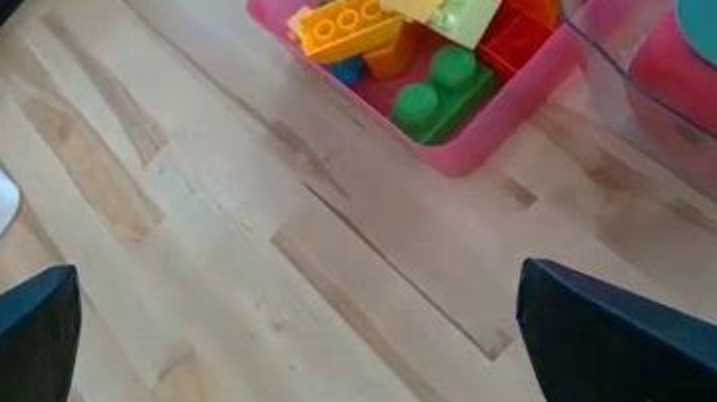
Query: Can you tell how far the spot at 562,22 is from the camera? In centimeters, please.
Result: 36.1 centimeters.
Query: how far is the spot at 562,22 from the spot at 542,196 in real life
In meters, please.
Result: 0.098 meters.
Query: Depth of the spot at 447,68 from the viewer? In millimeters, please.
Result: 399 millimeters.
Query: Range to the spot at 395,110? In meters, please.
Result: 0.401 meters.
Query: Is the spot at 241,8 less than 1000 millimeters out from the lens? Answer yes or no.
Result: Yes.
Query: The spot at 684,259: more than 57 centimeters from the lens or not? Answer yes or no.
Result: No.
